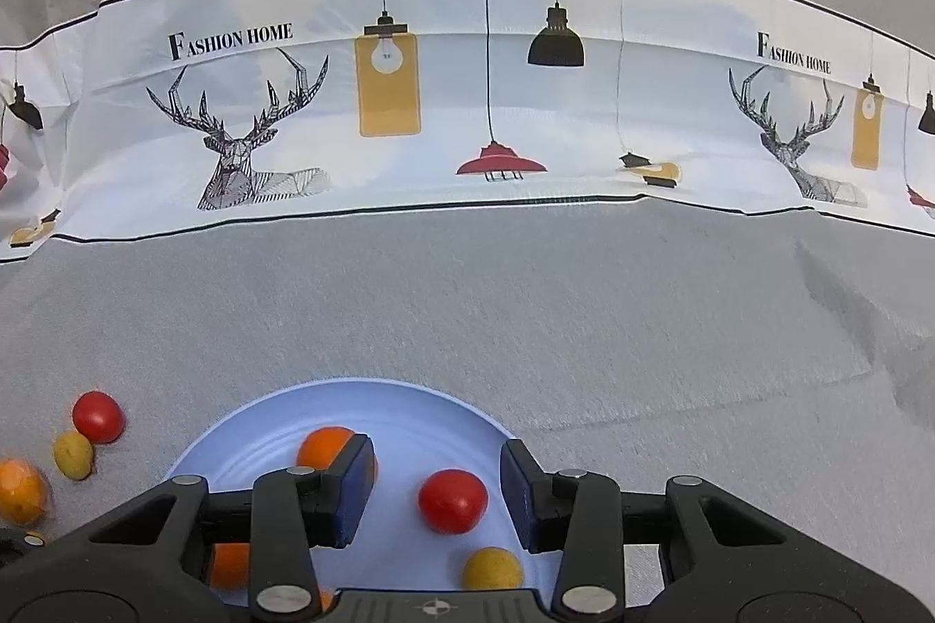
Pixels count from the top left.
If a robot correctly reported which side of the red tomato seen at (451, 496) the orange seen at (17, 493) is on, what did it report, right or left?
left
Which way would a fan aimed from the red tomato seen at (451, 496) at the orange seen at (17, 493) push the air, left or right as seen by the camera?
left
